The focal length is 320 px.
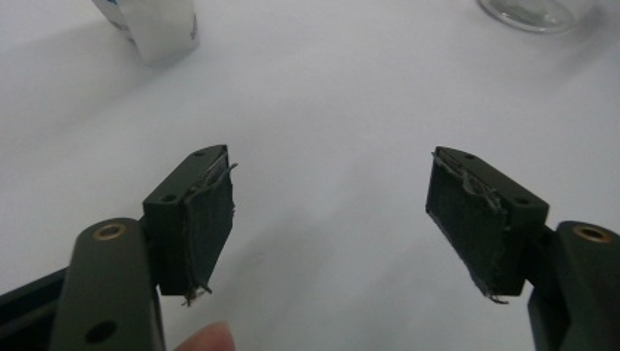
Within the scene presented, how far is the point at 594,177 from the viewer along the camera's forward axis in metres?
0.168

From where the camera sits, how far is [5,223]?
129 mm

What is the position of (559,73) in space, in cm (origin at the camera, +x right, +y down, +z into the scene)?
(16.8, -6.8, 21.1)

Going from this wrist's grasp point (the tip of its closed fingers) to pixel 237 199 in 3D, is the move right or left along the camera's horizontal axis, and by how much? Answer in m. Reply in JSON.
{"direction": "left", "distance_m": 0.037}

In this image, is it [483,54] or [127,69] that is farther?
[483,54]

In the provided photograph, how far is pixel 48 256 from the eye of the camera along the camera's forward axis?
0.123m

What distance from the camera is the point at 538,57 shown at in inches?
8.60

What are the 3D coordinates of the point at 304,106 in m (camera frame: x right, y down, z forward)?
(-0.003, -0.038, 0.175)

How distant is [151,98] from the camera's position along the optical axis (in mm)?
169

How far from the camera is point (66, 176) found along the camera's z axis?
0.142 meters

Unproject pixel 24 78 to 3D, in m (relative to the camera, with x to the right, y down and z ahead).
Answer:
(-0.154, -0.052, 0.170)

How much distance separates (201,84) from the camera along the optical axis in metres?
0.178

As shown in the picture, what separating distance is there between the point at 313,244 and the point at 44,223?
112 mm

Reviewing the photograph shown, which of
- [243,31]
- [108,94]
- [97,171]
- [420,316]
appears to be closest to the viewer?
[420,316]

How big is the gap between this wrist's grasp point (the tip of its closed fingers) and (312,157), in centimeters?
5.1

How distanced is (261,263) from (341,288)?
0.111ft

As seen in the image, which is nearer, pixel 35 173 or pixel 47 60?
pixel 35 173

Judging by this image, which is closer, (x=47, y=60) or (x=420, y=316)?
(x=420, y=316)

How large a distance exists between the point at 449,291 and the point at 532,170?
87 millimetres

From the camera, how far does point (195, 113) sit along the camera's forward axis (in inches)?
6.55

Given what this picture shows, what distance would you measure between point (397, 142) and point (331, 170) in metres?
0.041

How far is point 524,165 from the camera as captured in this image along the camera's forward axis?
0.167 meters

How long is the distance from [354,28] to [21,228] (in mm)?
212

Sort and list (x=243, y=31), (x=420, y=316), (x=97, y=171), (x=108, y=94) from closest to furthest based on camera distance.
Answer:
(x=420, y=316) → (x=97, y=171) → (x=108, y=94) → (x=243, y=31)

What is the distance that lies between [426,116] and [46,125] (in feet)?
0.649

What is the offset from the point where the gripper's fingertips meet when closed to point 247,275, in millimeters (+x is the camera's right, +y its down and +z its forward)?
(-29, 44, 18)

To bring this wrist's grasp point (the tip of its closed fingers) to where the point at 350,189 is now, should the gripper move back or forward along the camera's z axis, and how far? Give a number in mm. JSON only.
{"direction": "forward", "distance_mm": 42}
